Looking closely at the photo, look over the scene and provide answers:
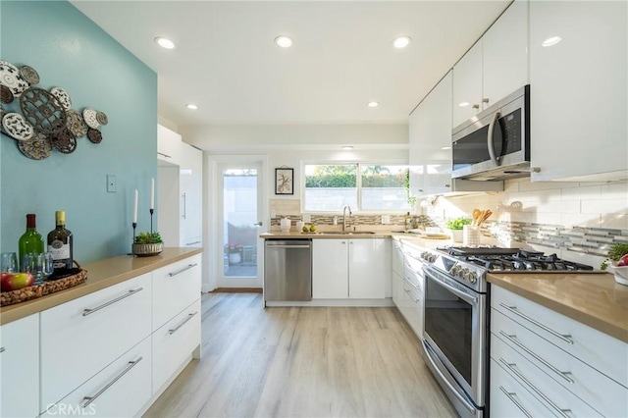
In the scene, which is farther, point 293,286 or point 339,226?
point 339,226

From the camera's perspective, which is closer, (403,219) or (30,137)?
(30,137)

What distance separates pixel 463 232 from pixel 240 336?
2.34 m

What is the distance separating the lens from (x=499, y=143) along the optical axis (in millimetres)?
1589

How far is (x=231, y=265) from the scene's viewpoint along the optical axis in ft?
14.0

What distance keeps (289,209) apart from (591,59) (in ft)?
11.1

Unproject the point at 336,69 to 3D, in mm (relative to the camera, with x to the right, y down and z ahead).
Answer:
(185, -1170, 2230)

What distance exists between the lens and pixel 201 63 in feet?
7.05

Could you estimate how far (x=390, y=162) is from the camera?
160 inches

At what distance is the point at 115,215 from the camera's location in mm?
1881

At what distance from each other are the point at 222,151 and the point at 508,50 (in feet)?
11.7

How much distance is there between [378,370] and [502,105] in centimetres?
201

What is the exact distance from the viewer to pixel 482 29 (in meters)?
1.76

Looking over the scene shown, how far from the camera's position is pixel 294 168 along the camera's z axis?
4.05m

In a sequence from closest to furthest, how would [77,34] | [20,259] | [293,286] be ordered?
[20,259], [77,34], [293,286]

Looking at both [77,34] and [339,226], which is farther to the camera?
[339,226]

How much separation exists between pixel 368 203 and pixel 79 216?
3.34 m

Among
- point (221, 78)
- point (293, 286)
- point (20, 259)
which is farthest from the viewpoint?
point (293, 286)

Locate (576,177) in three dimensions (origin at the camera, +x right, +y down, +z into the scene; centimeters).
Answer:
(116, -14, 117)

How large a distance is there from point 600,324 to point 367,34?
6.17ft

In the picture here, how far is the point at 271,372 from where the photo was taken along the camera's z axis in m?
2.01

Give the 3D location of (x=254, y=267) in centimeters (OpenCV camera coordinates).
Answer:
(-94, 93, 424)

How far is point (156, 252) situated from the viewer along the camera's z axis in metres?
1.87
